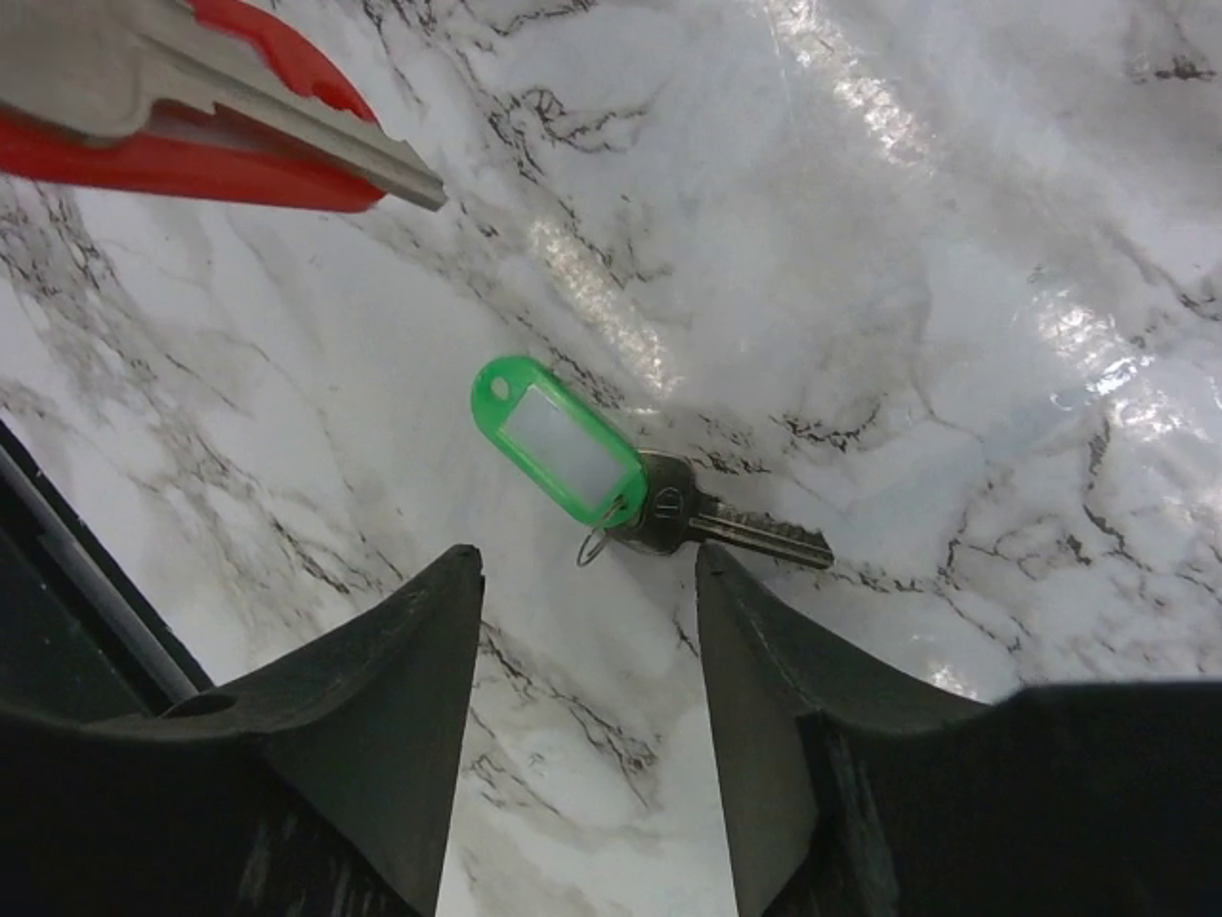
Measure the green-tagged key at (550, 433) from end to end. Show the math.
Actual span ≈ 5.0 cm
Opposite edges: (483, 370), (636, 513)
Span in pixels = √((636 - 483)² + (513 - 370)²) = 209 px
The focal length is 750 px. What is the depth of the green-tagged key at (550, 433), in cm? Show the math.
Depth = focal length × actual span / span in pixels = 750 × 5.0 / 209 = 17.9 cm
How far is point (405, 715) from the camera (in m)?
0.094
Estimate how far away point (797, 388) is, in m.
0.157
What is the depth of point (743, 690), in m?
0.093
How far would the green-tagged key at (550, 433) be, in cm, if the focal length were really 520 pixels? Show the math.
Depth = focal length × actual span / span in pixels = 520 × 5.0 / 209 = 12.4 cm
